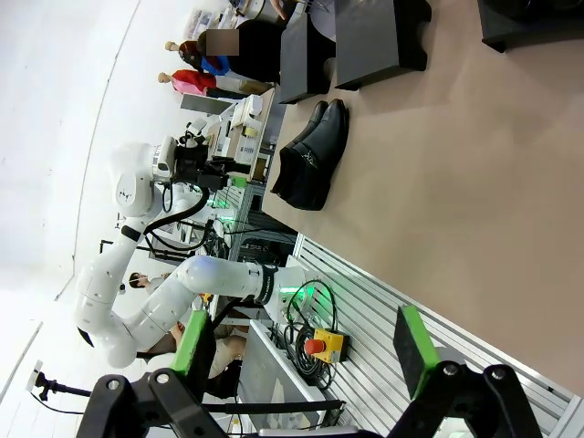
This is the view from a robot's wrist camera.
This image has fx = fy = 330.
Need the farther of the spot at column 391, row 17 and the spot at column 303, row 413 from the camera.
The spot at column 303, row 413 is deeper.

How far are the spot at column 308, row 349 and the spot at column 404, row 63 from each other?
Just about 26.0 inches.

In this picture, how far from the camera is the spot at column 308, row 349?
Estimated at 30.3 inches.

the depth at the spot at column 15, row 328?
Close to 104.2 inches.

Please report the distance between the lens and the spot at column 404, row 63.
The depth is 19.3 inches.

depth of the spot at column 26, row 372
84.4 inches or so.

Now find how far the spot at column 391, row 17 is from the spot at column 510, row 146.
Somewhere around 12.3 inches.

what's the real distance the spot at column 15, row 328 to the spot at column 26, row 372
roughly 32.4 inches

